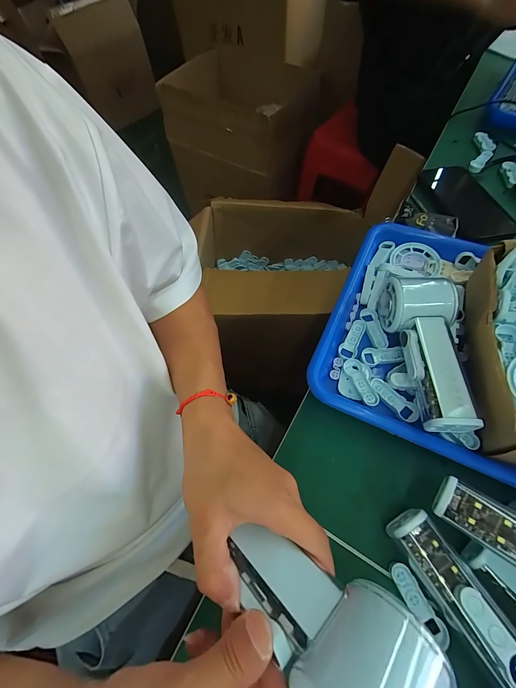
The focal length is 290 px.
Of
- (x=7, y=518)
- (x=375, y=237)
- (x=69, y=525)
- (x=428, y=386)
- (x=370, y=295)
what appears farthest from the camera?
(x=375, y=237)

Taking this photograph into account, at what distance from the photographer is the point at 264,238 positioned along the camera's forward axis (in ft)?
2.640

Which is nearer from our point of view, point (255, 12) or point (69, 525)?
point (69, 525)

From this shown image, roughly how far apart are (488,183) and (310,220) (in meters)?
0.404

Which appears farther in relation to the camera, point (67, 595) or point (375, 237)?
point (375, 237)

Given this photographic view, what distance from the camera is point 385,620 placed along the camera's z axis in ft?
0.490

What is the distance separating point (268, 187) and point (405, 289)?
868 millimetres

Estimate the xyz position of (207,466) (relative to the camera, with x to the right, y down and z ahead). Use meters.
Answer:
(-0.034, 0.083, 0.201)

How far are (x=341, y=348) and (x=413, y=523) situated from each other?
160mm

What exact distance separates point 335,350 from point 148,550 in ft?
0.872

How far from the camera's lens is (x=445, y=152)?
48.2cm

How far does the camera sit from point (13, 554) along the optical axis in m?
0.185

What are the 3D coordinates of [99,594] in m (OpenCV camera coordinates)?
(-0.145, 0.229, 0.275)

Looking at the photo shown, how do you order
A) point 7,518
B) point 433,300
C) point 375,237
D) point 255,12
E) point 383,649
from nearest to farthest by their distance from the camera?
1. point 383,649
2. point 7,518
3. point 433,300
4. point 375,237
5. point 255,12

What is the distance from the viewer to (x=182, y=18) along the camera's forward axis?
1.048 m

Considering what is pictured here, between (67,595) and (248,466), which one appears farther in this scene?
(67,595)

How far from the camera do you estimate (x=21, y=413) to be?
155mm

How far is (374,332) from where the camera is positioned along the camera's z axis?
31.4cm

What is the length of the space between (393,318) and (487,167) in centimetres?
34.6

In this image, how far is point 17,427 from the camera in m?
0.156

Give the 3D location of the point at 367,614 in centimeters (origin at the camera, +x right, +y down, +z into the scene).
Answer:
(5.6, 13.8, 15.6)

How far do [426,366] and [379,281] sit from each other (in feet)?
0.375

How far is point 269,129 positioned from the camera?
825 millimetres
